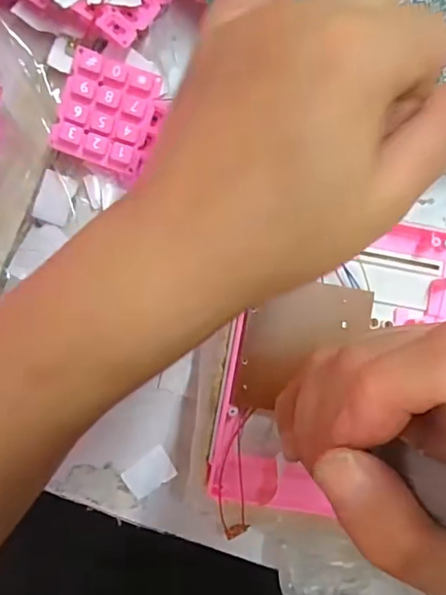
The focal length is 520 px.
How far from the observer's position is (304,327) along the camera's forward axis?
282 mm

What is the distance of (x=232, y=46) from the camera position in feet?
0.500

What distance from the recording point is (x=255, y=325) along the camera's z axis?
27.8 centimetres

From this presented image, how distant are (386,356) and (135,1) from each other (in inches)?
9.84

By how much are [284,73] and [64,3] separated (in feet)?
0.608

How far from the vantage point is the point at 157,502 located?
307 millimetres

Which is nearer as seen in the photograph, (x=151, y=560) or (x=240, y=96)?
(x=240, y=96)

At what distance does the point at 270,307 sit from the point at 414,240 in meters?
0.093

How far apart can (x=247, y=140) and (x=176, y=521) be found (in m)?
0.244

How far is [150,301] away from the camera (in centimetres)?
15.5

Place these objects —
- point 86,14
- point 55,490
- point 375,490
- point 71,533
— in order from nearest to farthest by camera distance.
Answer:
point 375,490, point 86,14, point 55,490, point 71,533

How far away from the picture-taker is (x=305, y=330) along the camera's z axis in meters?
0.282

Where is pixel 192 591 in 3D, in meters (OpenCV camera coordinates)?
(-0.020, 0.196, 0.346)

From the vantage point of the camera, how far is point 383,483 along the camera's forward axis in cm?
13.2

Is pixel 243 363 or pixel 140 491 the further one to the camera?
pixel 140 491

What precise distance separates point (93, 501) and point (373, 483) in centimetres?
22.0

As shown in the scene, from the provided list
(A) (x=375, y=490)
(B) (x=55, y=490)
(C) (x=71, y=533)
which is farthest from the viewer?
(C) (x=71, y=533)

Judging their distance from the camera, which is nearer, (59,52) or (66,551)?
(59,52)

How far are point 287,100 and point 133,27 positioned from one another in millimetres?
187

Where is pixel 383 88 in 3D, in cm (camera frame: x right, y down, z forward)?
(4.3, -5.6, 13.9)

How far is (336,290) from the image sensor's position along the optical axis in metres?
0.283

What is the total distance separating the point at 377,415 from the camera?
0.132 meters

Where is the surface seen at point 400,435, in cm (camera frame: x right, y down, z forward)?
(4.5, 3.5, 13.2)
